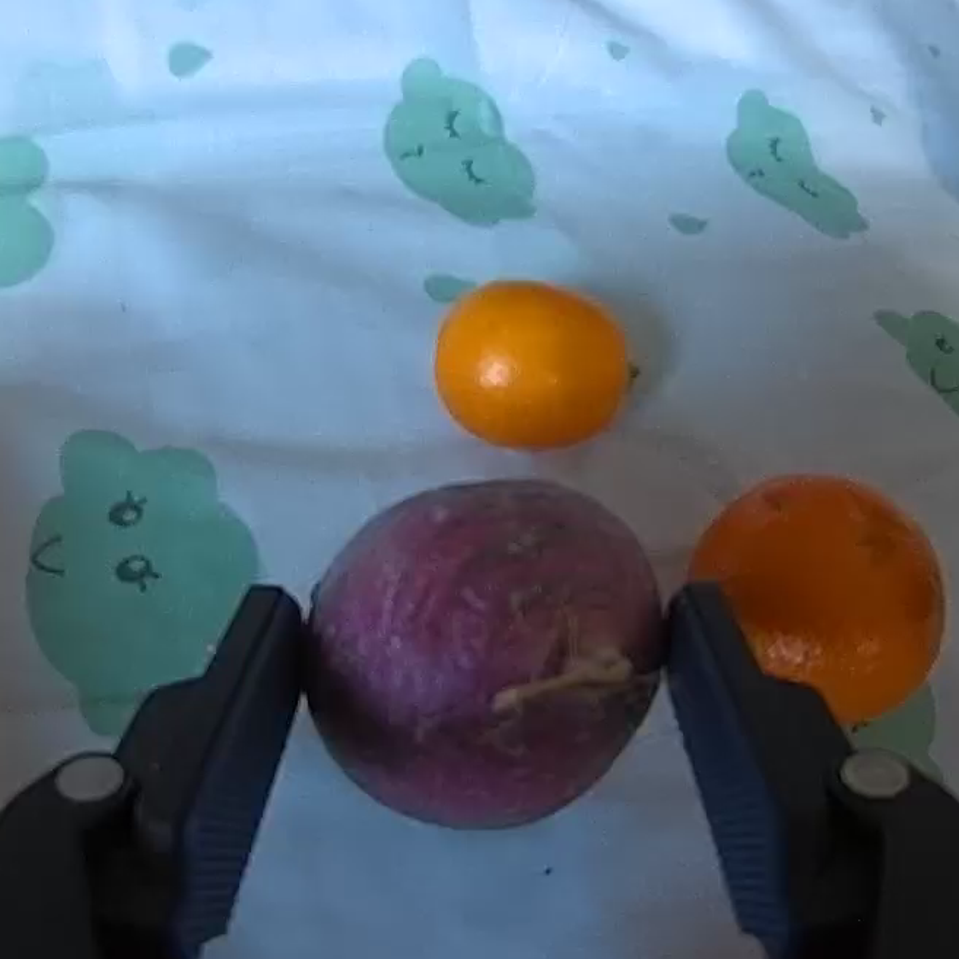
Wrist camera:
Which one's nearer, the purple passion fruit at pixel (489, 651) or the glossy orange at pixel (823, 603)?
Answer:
The purple passion fruit
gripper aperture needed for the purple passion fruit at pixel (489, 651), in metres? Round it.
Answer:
0.04 m
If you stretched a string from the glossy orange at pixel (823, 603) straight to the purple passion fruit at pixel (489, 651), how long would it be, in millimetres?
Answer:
64 mm
